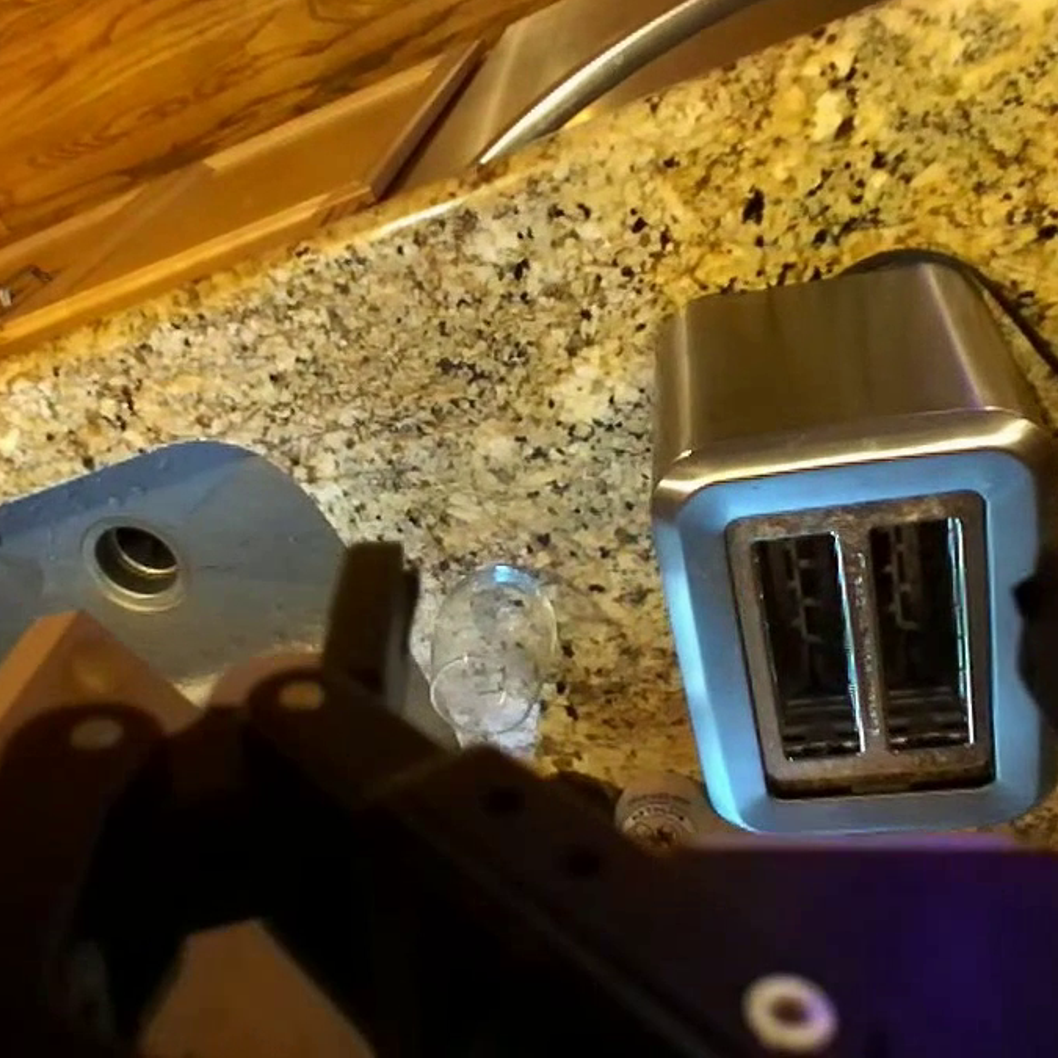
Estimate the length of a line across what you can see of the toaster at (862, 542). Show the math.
Real size ≈ 18.2 cm
Edges: (656, 551), (1057, 535)
Size in the image = √((1057 − 656)² + (551 − 535)²) = 401 px
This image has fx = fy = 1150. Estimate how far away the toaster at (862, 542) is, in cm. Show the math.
Distance = focal length × real size ÷ size in the image = 1150 × 18.2 ÷ 401 = 52.2 cm
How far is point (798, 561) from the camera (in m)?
0.578
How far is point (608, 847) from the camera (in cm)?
8.7
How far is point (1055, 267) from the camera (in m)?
0.660
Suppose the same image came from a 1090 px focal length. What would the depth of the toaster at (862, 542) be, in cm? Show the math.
Distance = focal length × real size ÷ size in the image = 1090 × 18.2 ÷ 401 = 49.5 cm
